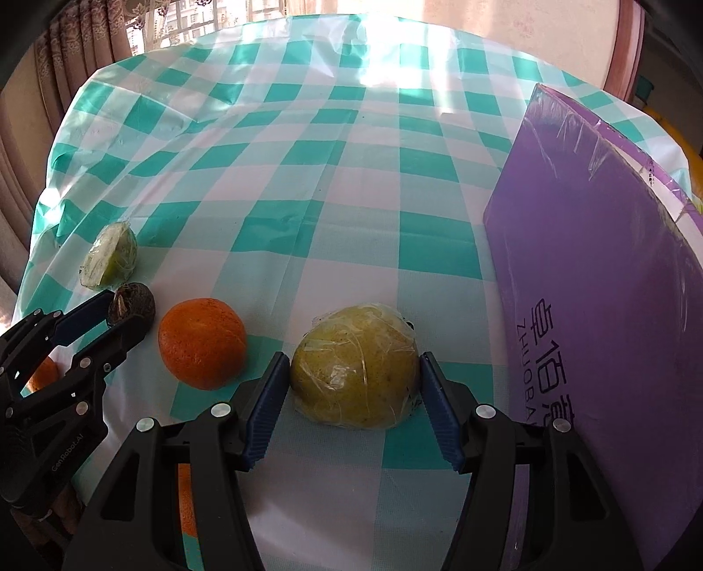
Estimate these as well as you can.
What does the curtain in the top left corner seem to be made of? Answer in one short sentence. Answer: It seems to be made of fabric.
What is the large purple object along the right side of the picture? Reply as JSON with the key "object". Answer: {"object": "box"}
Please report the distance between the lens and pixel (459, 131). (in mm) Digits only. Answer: 299
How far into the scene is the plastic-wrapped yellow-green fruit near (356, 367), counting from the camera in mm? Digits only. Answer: 98
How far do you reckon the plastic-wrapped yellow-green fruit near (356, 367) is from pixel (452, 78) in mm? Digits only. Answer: 504
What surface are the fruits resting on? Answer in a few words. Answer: A table with a green-and-white checked tablecloth
